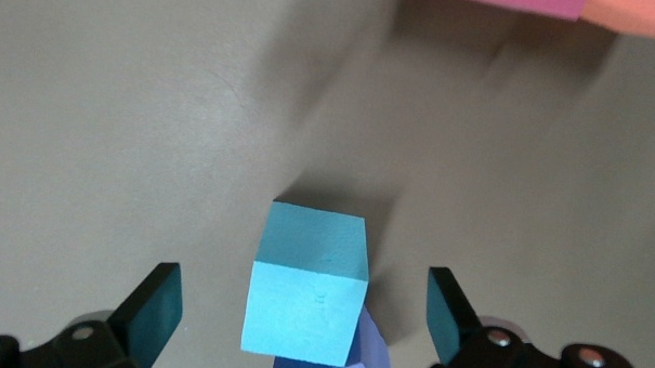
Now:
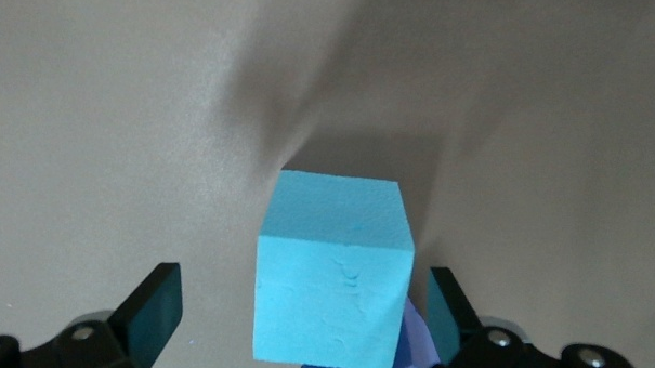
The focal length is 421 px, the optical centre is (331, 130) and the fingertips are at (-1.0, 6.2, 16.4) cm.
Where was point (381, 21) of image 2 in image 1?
[362, 96]
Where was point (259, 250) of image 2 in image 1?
[253, 270]
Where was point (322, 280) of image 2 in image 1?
[298, 296]
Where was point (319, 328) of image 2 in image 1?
[293, 331]
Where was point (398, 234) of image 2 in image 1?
[358, 266]
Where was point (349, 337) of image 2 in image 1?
[315, 339]
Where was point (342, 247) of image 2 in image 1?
[315, 274]
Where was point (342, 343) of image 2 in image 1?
[309, 343]
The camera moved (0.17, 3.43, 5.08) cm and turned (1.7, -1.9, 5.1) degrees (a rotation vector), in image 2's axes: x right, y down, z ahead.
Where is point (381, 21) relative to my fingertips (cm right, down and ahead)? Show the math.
Match in image 1: (362, 96)
Lens distortion: small
With the camera's turn undone = (362, 96) rotated by (-1.7, 1.9, -5.1) degrees = (373, 105)
Shift in y = 105 - 21 = 84 px
Pixels from centre = 105 - 130 = -25 px
Depth = (focal length × move down - pixels from centre × move ahead) / shift = (421 × 3.43 - (-25) × 5.08) / 84 = (1444.03 - (-127)) / 84 = 1571.03 / 84 = 18.7 cm
Right of the camera = (x - centre x) × depth / focal length = (381 - 331) × 18.7 / 421 = 2.2 cm
Down from the camera = (y - centre y) × depth / focal length = (21 - 130) × 18.7 / 421 = -4.8 cm
Offset = (right, down, depth) - fingertips = (2.2, -4.8, 18.7) - (-1.0, 6.2, 16.4) = (3.2, -11.0, 2.3) cm
Between the fingers? no
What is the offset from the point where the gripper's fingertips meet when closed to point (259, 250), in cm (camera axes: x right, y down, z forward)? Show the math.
Match in image 1: (253, 270)
Lens distortion: small
With the camera's turn undone = (253, 270) rotated by (-1.7, 1.9, -5.1) degrees = (280, 289)
Shift in y = 289 - 250 = 39 px
Pixels from centre = 289 - 130 = 159 px
Depth = (focal length × move down - pixels from centre × move ahead) / shift = (421 × 3.43 - 159 × 5.08) / 39 = (1444.03 - 807.72) / 39 = 636.31 / 39 = 16.3 cm
Right of the camera = (x - centre x) × depth / focal length = (259 - 331) × 16.3 / 421 = -2.8 cm
Down from the camera = (y - centre y) × depth / focal length = (250 - 130) × 16.3 / 421 = 4.6 cm
Offset = (right, down, depth) - fingertips = (-2.8, 4.6, 16.3) - (-1.0, 6.2, 16.4) = (-1.8, -1.6, -0.1) cm
Between the fingers? maybe
